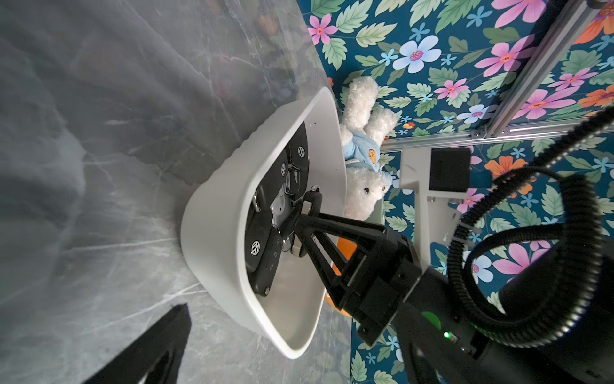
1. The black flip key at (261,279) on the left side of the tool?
yes
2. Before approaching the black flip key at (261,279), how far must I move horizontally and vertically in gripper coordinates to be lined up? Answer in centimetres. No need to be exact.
3 cm left, 7 cm down
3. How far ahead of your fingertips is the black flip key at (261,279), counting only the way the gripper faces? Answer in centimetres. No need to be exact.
8 cm
